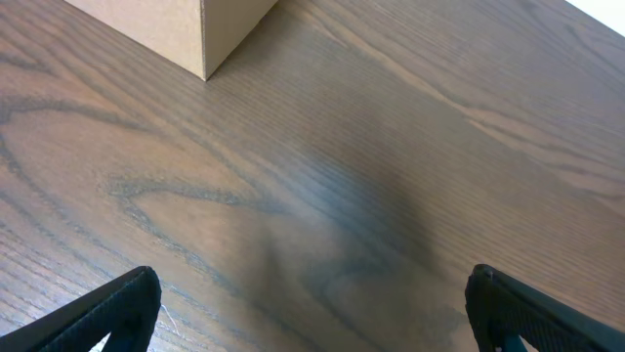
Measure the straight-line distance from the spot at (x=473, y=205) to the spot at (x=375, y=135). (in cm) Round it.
About 11 cm apart.
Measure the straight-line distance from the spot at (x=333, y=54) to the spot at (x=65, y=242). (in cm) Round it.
About 26 cm apart.
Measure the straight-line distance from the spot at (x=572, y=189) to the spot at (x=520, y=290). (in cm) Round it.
About 32 cm apart.
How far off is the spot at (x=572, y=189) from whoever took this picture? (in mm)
About 317 mm.
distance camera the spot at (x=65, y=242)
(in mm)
About 186 mm.
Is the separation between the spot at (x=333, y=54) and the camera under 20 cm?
no
